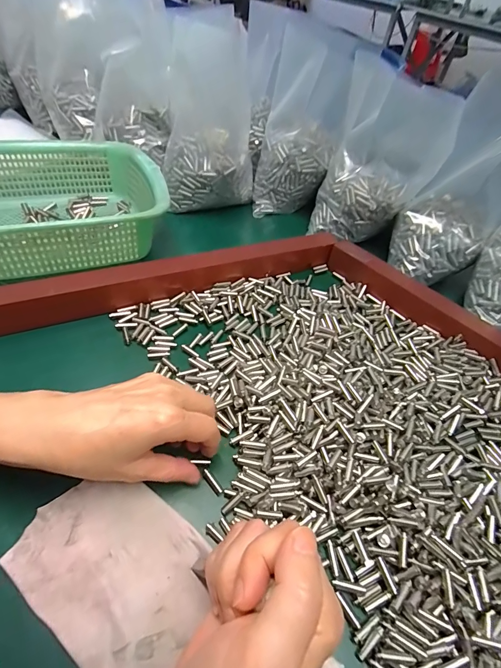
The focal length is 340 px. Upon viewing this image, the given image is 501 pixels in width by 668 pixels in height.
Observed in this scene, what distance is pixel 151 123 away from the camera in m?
0.506

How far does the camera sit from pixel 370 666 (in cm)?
19.9

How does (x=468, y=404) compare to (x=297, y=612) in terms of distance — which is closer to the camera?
(x=297, y=612)

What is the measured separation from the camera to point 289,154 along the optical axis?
49.2 centimetres

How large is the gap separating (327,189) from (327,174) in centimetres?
2.9

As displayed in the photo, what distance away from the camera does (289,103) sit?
46.4 cm

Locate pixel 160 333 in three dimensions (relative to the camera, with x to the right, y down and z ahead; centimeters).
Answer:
(-9.2, 0.0, 35.2)

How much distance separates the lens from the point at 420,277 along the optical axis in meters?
0.431

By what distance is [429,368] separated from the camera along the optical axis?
356 mm

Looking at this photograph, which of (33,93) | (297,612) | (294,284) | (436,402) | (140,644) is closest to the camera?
(297,612)

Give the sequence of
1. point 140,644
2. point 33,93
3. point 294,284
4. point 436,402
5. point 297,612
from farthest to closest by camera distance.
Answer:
point 33,93, point 294,284, point 436,402, point 140,644, point 297,612

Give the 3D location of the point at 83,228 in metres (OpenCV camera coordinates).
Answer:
(-0.168, -0.107, 0.347)

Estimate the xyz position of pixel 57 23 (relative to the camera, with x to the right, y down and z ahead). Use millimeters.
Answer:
(-310, -499, 554)

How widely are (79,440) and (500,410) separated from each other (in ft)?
1.165

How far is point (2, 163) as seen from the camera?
0.451m

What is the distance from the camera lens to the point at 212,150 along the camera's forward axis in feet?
1.581

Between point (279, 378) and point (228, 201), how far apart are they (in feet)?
1.069

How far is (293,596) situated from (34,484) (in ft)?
0.674

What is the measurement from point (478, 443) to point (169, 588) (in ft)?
0.898

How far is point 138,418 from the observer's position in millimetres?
211

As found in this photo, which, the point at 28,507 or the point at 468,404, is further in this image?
the point at 468,404

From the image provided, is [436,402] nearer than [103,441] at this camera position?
No

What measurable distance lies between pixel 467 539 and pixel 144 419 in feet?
0.770
